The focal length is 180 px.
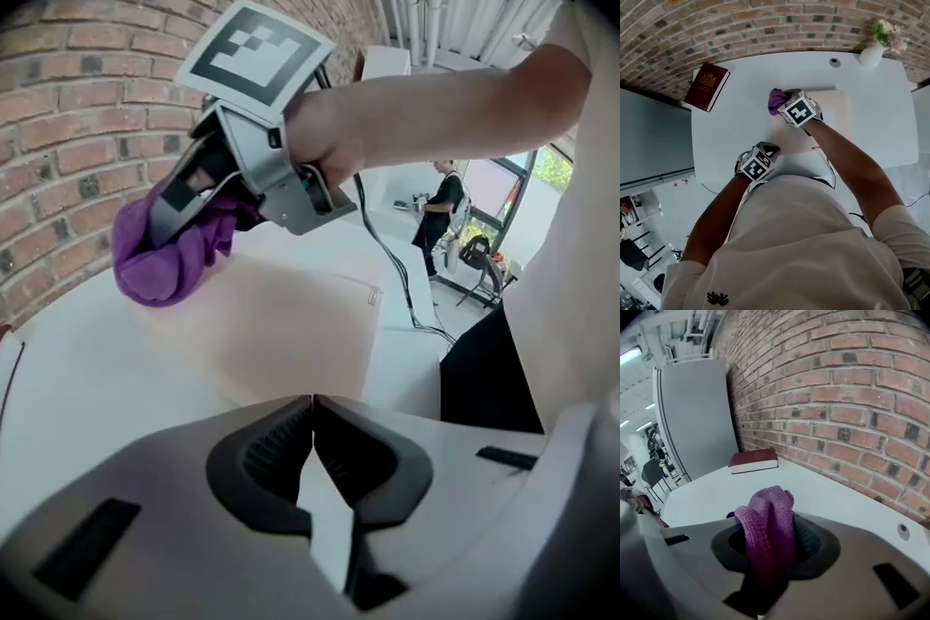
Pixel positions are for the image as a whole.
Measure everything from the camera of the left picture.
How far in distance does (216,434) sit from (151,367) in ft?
0.55

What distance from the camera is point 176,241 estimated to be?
12.5 centimetres

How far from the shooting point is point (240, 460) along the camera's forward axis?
0.163 feet

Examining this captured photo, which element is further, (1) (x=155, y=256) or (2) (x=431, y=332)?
(2) (x=431, y=332)

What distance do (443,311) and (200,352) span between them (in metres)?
2.30

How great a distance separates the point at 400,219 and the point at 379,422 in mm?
1376

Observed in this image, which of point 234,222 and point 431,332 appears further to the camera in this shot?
point 431,332

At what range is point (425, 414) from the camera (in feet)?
0.55

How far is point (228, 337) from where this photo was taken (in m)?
0.21

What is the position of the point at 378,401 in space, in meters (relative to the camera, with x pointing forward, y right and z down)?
(0.178, 0.073, 0.098)

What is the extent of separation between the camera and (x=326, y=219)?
14.3cm

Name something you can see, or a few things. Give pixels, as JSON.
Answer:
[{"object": "person", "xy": [449, 204]}]

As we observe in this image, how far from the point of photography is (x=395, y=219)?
1127 mm

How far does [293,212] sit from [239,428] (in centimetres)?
14.5

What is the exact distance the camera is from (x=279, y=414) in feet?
0.27

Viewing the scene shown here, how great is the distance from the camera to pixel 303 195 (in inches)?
4.86

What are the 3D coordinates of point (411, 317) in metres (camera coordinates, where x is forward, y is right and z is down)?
(0.302, 0.180, 0.014)

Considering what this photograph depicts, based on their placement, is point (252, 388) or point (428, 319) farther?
point (428, 319)
